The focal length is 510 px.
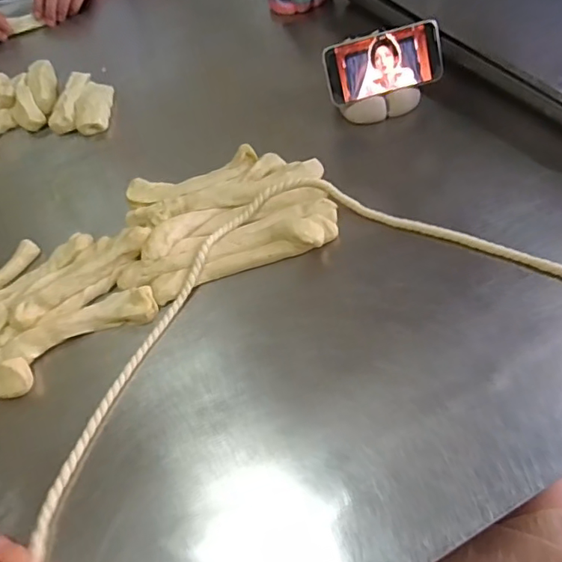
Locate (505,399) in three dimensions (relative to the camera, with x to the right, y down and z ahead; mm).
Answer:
(207, 110, 459)

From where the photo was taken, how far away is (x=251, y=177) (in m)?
0.647

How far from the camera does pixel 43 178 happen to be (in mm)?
725

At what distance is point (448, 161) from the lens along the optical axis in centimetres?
62.5

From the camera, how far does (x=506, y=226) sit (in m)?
0.566

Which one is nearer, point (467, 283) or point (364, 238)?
point (467, 283)

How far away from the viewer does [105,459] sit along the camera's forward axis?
47.5 cm

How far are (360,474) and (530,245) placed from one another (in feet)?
1.025

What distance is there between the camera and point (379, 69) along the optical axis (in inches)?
26.98

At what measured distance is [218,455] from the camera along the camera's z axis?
0.456 metres

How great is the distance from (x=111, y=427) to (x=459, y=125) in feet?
1.877

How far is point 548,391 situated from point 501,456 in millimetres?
78

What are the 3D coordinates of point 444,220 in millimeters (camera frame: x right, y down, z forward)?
(188, -67, 577)

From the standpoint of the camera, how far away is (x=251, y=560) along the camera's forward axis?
1.368ft

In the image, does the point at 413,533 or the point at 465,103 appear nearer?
the point at 413,533

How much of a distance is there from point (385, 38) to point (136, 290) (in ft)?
1.495

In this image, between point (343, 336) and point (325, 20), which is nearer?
point (343, 336)

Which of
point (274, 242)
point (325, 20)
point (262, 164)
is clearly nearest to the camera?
point (274, 242)

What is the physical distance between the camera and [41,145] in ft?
2.543

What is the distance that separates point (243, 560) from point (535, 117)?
62.7cm

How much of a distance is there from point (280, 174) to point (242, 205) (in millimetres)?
62

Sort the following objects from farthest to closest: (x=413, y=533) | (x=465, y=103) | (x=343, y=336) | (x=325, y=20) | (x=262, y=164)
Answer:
(x=325, y=20), (x=465, y=103), (x=262, y=164), (x=343, y=336), (x=413, y=533)

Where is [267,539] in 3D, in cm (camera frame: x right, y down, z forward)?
(-1.0, 21.8, 42.3)
